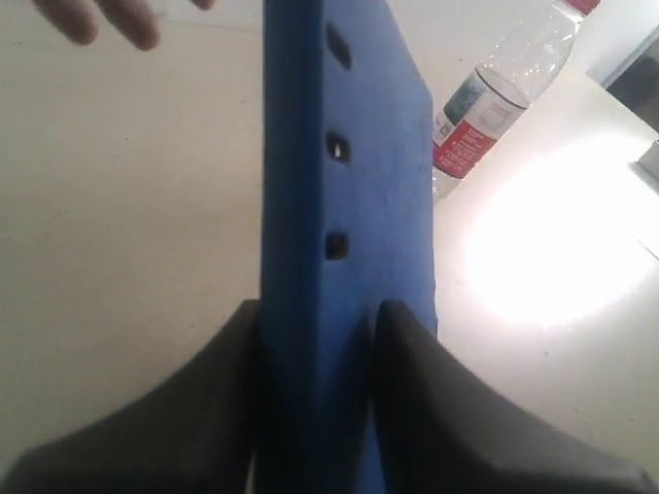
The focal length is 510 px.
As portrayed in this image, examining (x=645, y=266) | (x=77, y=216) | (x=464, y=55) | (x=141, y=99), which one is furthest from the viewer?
(x=464, y=55)

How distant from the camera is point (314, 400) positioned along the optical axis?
0.096 m

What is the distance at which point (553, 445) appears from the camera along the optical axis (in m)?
0.067

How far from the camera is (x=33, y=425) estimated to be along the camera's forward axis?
0.708 feet

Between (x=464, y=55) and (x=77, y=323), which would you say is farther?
(x=464, y=55)

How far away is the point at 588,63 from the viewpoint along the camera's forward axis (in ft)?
4.972

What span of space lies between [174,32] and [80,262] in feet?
1.019

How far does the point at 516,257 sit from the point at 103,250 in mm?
391

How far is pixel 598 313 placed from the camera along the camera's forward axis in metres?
0.517

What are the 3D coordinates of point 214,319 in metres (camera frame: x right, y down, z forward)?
(-0.065, 0.055, 0.295)

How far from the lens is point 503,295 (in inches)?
17.93

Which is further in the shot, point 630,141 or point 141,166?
point 630,141

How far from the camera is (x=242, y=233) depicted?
0.355 meters

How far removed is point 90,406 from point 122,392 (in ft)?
0.049

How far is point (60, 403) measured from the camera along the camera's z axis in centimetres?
22.6

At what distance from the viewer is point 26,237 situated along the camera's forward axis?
0.901 ft

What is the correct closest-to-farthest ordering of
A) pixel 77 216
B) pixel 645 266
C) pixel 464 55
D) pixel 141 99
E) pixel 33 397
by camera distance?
pixel 33 397, pixel 77 216, pixel 141 99, pixel 645 266, pixel 464 55

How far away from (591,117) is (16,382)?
1.221m

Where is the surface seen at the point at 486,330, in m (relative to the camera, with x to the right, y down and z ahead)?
(0.128, 0.086, 0.409)

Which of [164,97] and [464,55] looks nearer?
[164,97]

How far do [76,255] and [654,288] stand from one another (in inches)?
25.39

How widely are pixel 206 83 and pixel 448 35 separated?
1.917ft

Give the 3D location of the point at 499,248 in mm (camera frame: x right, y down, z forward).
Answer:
(174, 25, 514)
